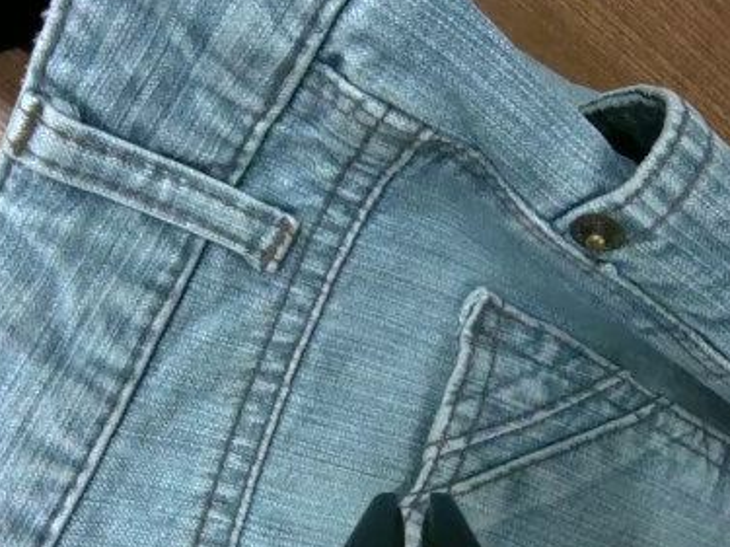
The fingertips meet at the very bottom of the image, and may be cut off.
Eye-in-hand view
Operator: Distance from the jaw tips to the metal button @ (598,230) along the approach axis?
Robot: 5.6 cm
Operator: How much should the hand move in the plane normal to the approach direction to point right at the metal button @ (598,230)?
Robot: 3.9 cm right / 2.7 cm up
